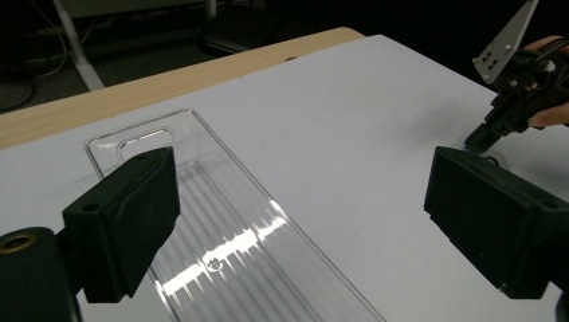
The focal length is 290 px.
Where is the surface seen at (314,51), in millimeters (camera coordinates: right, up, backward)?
(66, 226, -602)

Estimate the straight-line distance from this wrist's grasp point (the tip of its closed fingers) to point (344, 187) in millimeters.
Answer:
238

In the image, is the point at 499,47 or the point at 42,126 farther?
the point at 42,126

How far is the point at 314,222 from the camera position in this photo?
11.94 inches

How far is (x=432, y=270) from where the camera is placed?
0.283 meters

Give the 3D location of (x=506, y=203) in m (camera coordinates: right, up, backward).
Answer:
(0.052, -0.010, -0.067)

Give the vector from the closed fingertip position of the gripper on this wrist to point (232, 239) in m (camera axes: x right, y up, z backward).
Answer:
(-0.059, -0.069, -0.165)

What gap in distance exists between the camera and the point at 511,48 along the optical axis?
1.004ft

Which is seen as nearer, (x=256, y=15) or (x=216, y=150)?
(x=216, y=150)

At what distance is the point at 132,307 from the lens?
0.737ft

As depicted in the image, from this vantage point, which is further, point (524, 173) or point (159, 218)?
point (524, 173)

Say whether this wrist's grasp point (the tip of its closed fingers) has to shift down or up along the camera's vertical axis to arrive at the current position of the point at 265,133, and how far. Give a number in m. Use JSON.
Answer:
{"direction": "up", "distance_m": 0.043}

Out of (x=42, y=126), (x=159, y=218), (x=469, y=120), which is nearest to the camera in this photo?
(x=159, y=218)

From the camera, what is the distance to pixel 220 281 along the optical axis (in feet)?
0.816

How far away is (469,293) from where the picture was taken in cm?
27.2

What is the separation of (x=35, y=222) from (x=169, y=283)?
140 millimetres

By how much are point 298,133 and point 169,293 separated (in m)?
0.244

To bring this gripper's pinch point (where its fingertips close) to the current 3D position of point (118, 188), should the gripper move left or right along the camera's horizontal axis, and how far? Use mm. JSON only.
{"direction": "left", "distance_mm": 50}

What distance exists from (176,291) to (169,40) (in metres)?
1.860

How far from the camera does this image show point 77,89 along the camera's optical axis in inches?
53.42

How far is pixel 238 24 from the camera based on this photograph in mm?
1102

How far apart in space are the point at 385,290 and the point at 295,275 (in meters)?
0.083

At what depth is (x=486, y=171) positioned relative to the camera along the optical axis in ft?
0.257

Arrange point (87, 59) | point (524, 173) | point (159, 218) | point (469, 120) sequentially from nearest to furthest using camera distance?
point (159, 218)
point (524, 173)
point (469, 120)
point (87, 59)

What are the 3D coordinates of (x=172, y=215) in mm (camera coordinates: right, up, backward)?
(-34, -17, -90)

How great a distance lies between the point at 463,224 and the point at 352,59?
20.95 inches

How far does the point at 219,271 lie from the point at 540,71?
1.278 feet
